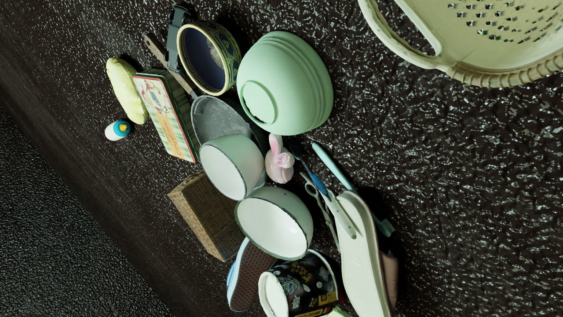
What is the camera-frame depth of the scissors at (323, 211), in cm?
70.8
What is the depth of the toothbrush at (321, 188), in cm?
61.9
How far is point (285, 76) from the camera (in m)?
0.53
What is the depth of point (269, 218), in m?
0.71
